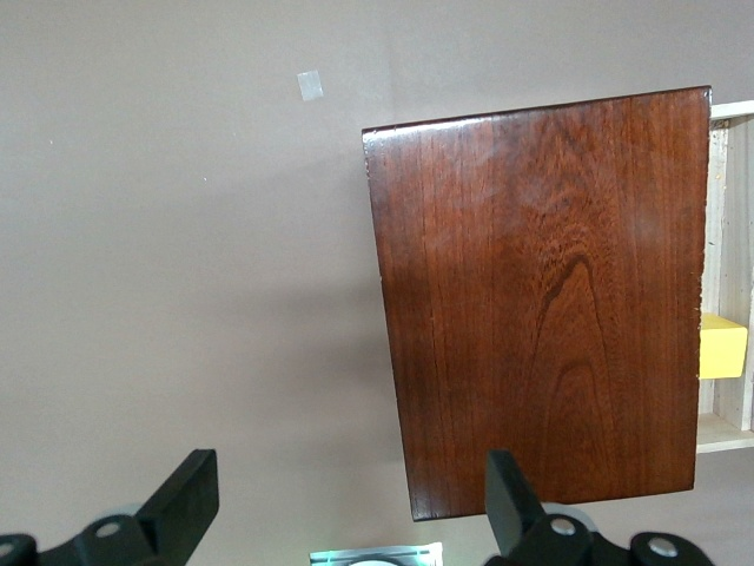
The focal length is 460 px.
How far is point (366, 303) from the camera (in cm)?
57.9
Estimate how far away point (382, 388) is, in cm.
60.7
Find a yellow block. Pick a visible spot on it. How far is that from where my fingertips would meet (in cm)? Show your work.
Where the fingertips would meet: at (352, 460), depth ≈ 16.4 cm
Yellow block: at (721, 347), depth ≈ 42.1 cm
Ahead = object depth − fingertip depth = 42.1 − 16.4 = 25.7 cm
Right of the fingertips ≈ 32.8 cm
Down from the fingertips ≈ -0.7 cm
Straight-line distance = √(ahead² + right² + down²) = √(25.7² + 32.8² + (-0.7)²) = 41.7 cm
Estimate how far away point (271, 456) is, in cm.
63.2
